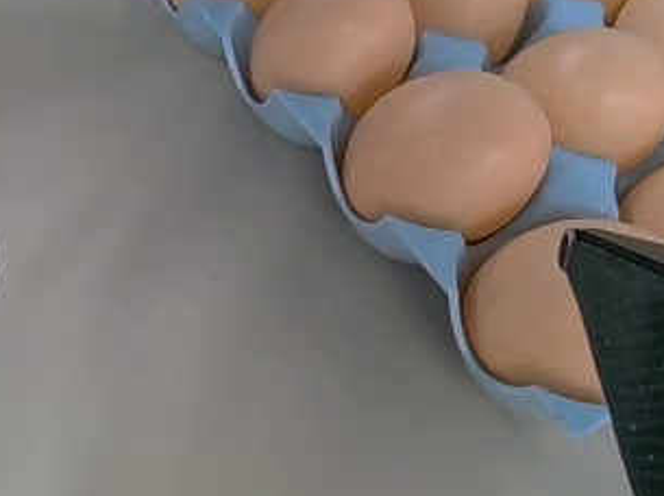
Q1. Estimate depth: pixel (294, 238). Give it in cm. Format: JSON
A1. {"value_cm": 22.4}

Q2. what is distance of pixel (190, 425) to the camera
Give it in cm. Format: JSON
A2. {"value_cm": 18.6}

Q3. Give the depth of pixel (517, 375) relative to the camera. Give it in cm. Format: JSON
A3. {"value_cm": 17.8}

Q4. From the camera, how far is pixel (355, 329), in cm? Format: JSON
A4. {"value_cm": 20.8}

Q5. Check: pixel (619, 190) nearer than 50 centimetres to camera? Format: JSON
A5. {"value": true}

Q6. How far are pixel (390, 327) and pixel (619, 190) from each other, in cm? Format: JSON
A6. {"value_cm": 6.4}

